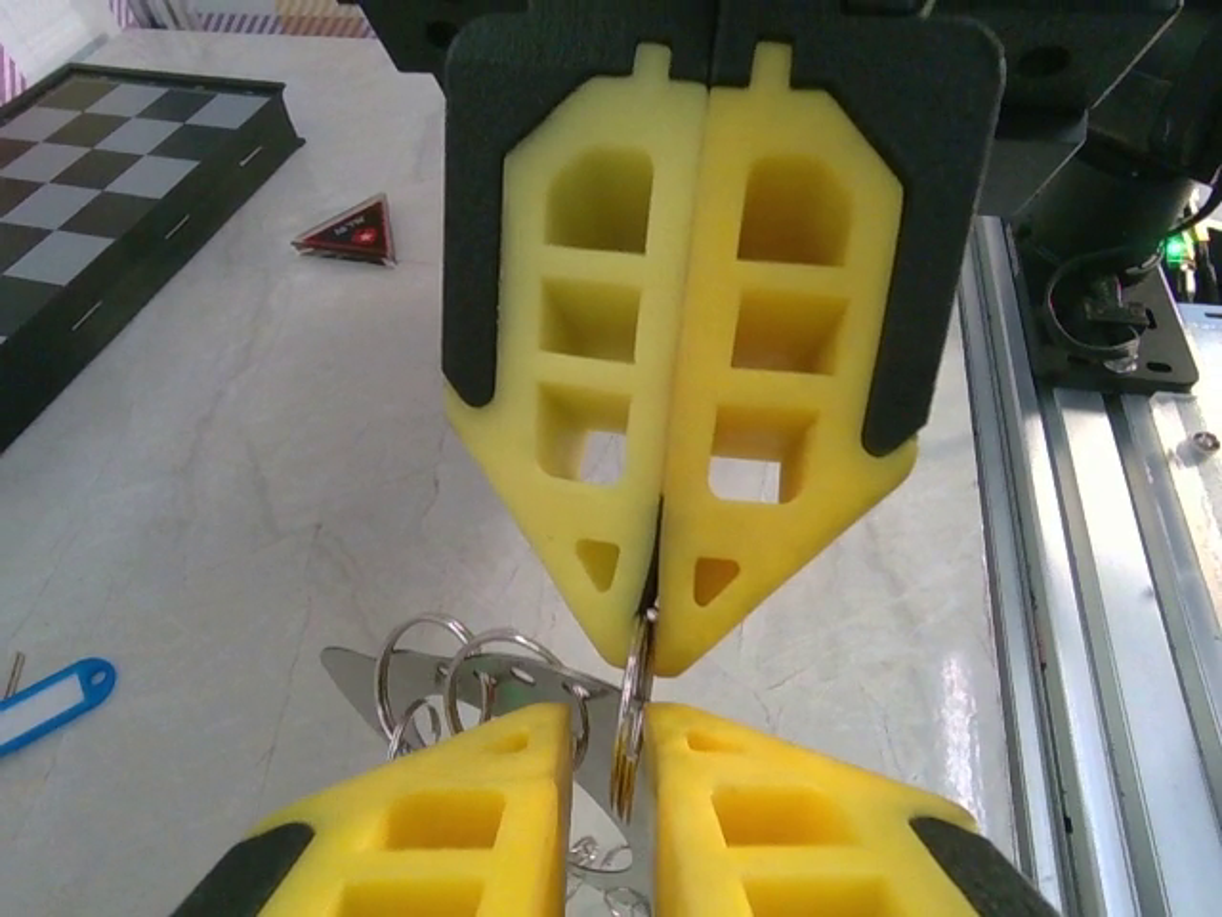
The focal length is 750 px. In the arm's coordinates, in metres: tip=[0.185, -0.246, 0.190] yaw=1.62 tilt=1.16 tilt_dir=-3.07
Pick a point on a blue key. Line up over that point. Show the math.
Blue key: pixel (54, 700)
Where the gripper would land: below the image
Offset right in the image ≈ -0.219 m
Offset up in the image ≈ 0.081 m
Image right, in the arm's axes = (cos(yaw), sin(yaw)) = (cos(1.62), sin(1.62)) = (-0.049, 0.999)
Image up, in the arm's axes = (-sin(yaw), cos(yaw)) = (-0.999, -0.049)
Move = offset right * image right + offset up * image up = -0.219 * (-0.049, 0.999) + 0.081 * (-0.999, -0.049) = (-0.070, -0.223) m
Goal = tip + move = (0.185, -0.246) + (-0.070, -0.223) = (0.115, -0.469) m
Distance to move = sqrt((-0.070)^2 + (-0.223)^2) = 0.234 m
Lined up before moving (within 0.02 m)? 0.234 >= 0.02, so no
